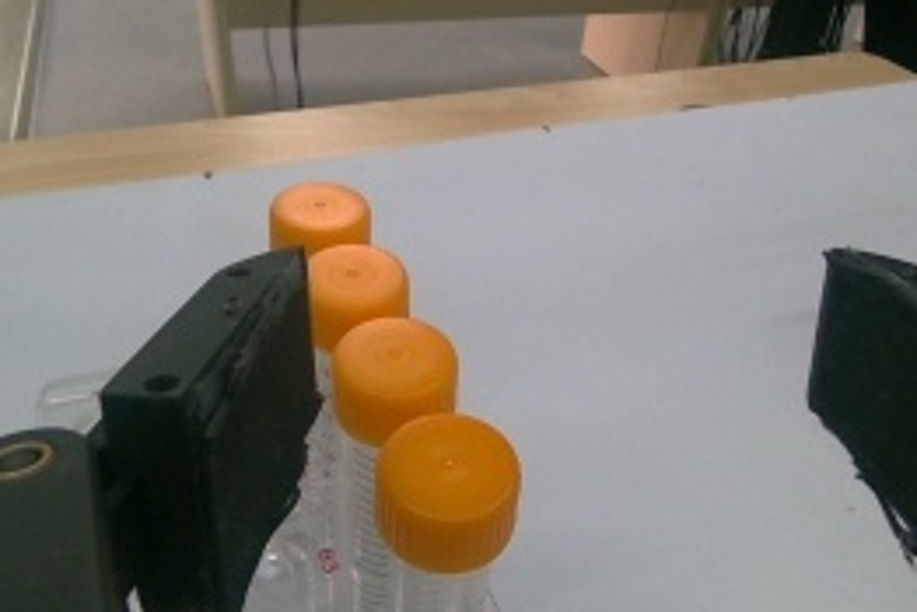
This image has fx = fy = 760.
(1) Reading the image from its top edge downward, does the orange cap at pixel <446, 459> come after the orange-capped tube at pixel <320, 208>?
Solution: Yes
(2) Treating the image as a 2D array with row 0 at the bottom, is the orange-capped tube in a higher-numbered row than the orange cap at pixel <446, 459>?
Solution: Yes
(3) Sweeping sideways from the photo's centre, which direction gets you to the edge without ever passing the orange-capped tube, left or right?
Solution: Right
